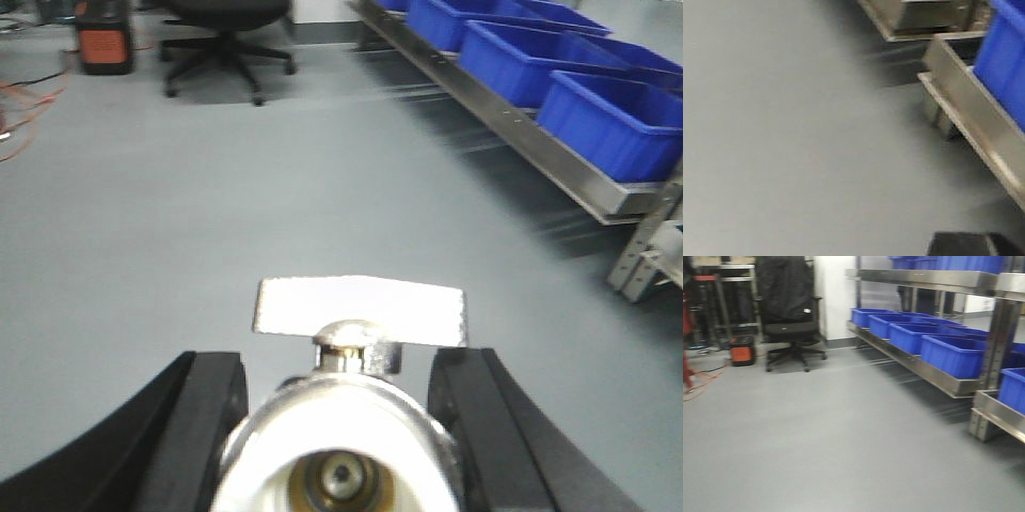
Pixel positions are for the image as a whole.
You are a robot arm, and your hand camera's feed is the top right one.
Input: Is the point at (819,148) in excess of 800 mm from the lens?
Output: Yes
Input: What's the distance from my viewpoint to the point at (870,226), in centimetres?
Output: About 136.1 cm from the camera.
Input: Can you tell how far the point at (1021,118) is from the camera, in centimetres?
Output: Roughly 121.4 cm.
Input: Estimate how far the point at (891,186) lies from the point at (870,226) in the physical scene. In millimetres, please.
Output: ~129 mm
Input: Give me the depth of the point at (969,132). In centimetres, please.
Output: I'd estimate 133.8 cm.
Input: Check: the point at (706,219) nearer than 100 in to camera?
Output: Yes
